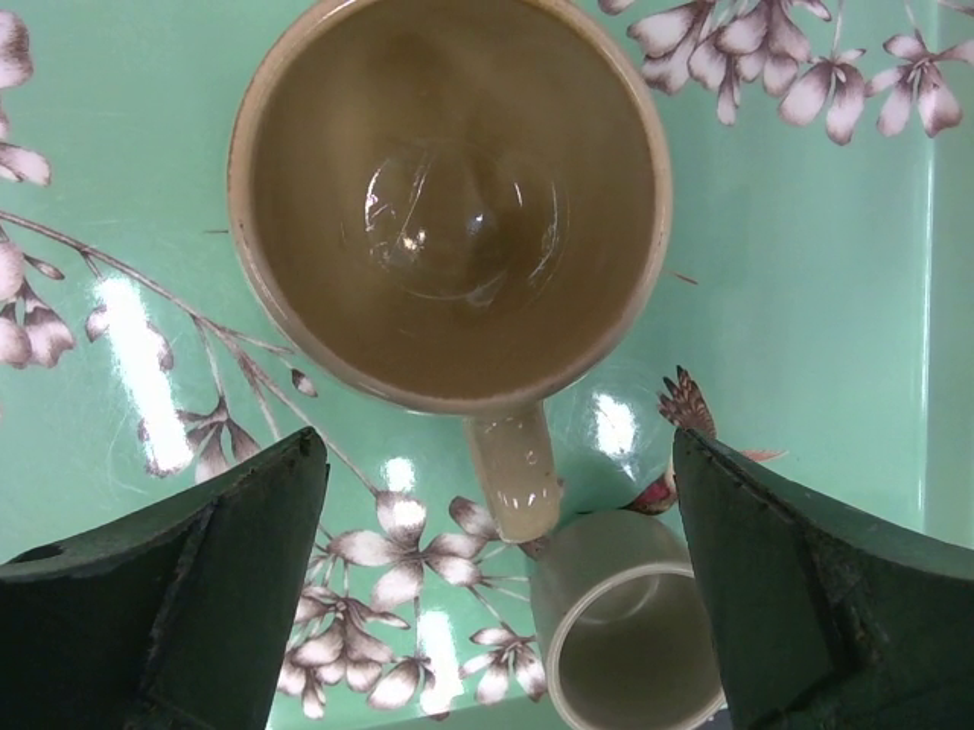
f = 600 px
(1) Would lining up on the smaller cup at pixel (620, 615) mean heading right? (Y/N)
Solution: Y.
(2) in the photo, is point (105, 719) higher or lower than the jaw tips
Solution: Lower.
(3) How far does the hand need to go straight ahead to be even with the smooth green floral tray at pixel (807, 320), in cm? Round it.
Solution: 8 centimeters.
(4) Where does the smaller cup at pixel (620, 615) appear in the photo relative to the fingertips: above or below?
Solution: Below.
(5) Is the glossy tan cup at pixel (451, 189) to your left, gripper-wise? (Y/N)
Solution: Y.
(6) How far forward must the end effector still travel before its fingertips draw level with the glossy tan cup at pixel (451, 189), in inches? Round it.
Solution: 3 inches.
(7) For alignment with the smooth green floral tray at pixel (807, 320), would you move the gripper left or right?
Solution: Right.
